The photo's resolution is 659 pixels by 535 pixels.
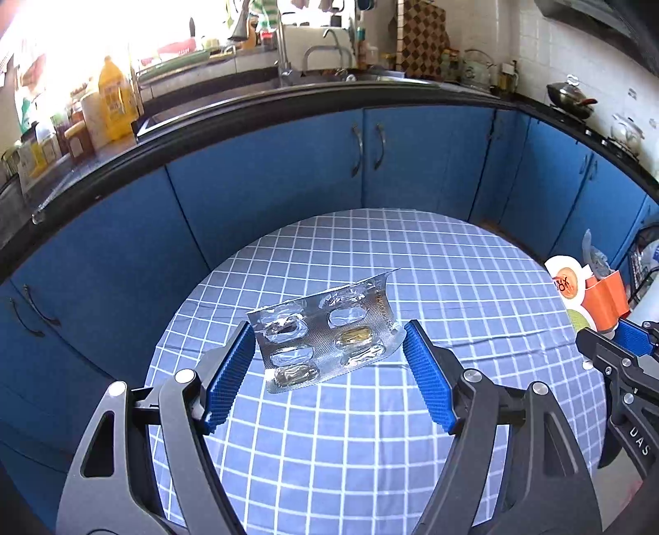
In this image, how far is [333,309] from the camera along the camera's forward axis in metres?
0.122

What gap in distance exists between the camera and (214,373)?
72mm

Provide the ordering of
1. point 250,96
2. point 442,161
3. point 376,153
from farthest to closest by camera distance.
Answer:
1. point 442,161
2. point 376,153
3. point 250,96

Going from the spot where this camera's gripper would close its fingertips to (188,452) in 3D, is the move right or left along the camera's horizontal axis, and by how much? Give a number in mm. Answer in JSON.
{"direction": "left", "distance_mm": 33}

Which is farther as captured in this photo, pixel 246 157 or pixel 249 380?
pixel 246 157

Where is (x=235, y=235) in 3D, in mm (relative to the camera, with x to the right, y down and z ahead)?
(-165, -53, 430)

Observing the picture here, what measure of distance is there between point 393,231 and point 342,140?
8.42 inches

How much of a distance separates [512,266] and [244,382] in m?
0.384

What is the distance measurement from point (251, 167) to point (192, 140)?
0.108 m

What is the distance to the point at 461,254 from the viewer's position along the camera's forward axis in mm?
330

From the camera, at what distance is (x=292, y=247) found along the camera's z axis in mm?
352

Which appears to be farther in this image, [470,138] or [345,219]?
[470,138]

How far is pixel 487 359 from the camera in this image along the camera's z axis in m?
0.220

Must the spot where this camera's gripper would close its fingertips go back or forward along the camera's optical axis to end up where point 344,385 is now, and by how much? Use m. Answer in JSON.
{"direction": "forward", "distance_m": 0.088}

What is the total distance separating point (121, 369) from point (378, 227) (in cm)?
62.8

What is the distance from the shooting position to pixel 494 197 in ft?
3.987

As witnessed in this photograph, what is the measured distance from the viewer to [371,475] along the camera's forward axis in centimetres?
15.6

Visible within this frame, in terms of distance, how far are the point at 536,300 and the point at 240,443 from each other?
0.392 meters

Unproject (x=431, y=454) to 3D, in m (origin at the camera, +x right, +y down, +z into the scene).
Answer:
(0.089, 0.166, 0.163)

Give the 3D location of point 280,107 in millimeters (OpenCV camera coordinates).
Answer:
(-76, -248, 340)

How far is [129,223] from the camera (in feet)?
0.956

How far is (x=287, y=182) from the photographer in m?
0.433

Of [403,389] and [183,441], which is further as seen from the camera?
[403,389]

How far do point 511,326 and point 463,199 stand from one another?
853 millimetres

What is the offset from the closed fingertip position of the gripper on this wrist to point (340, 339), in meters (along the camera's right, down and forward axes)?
(0.005, -0.001, -0.019)

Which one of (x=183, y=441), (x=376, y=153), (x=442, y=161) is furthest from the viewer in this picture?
(x=442, y=161)

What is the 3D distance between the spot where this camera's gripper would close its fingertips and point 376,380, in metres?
0.124
